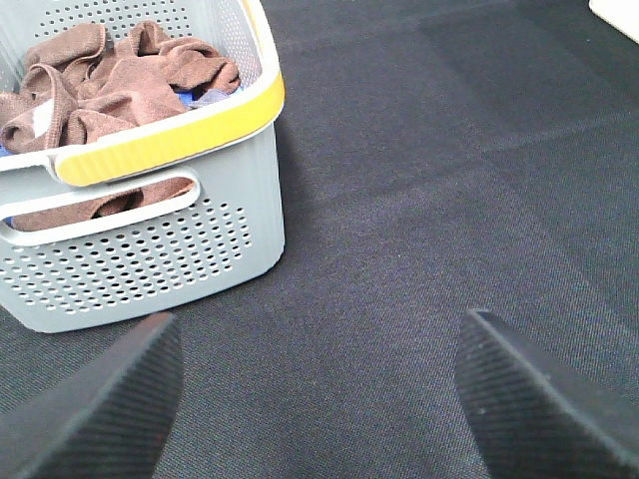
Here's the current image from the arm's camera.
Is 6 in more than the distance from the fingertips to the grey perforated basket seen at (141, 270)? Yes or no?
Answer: no
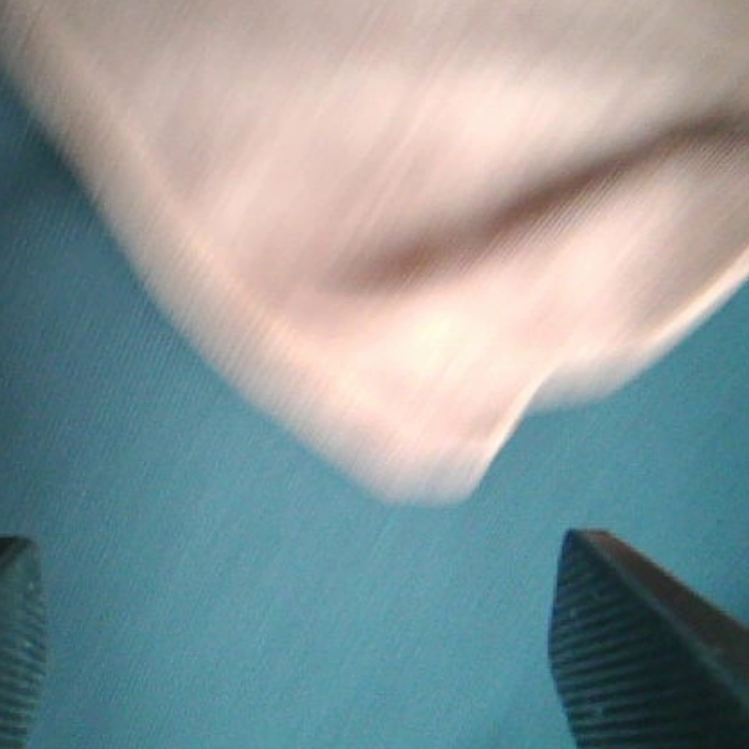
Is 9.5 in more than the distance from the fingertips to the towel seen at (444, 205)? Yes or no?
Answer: yes
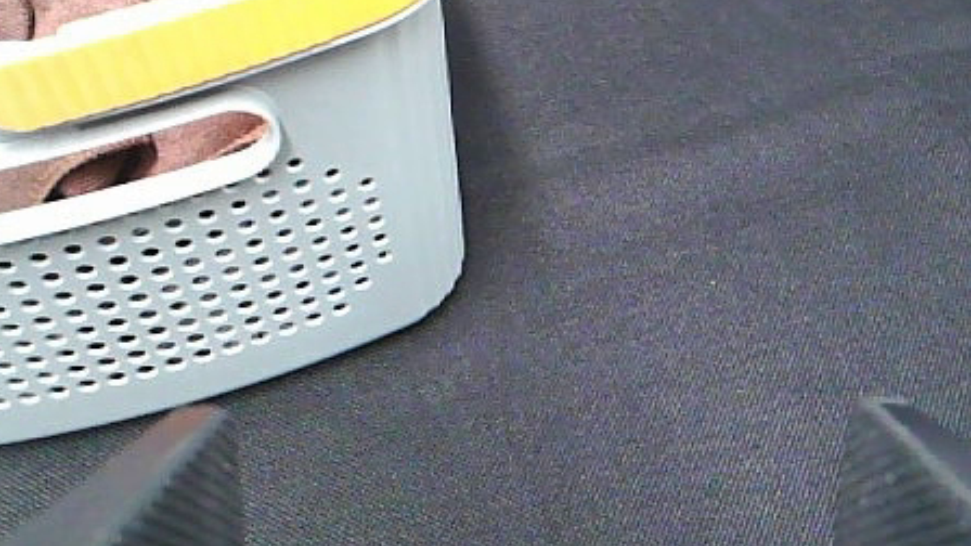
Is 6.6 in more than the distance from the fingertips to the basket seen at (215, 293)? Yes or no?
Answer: no
